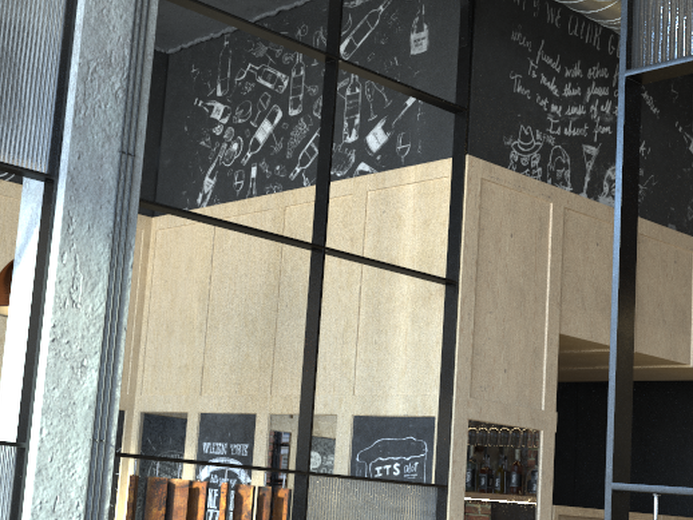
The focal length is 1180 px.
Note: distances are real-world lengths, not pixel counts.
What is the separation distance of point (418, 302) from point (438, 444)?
1.64ft

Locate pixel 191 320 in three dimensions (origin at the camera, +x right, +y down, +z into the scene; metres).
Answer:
(-0.65, 0.25, 4.94)

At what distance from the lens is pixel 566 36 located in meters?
4.56

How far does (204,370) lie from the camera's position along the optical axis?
15.8 feet

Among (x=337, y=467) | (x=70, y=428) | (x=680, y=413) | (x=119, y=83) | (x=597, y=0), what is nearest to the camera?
(x=70, y=428)

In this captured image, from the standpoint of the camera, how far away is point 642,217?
4832 millimetres

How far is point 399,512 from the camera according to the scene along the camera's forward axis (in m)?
3.72

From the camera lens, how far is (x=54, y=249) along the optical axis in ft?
9.30

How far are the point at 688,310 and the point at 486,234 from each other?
4.28 ft

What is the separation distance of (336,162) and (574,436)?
10.3 feet

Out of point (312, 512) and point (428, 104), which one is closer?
point (312, 512)

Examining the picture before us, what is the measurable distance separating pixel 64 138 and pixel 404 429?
5.54 feet

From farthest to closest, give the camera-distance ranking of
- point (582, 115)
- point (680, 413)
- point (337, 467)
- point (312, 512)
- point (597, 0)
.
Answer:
point (680, 413)
point (582, 115)
point (337, 467)
point (597, 0)
point (312, 512)

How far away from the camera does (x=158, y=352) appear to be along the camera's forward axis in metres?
5.06

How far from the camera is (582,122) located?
459 centimetres

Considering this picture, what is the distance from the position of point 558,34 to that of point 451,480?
1.74 m

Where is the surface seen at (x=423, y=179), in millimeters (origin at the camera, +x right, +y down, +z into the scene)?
(259, -277, 4167)

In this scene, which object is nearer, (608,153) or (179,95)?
(608,153)

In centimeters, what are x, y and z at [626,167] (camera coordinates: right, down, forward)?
(45, -15, 199)

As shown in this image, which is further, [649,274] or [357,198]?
[649,274]

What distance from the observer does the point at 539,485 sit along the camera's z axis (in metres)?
4.18

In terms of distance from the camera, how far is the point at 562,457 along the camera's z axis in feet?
22.7

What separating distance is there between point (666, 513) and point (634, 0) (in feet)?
16.4
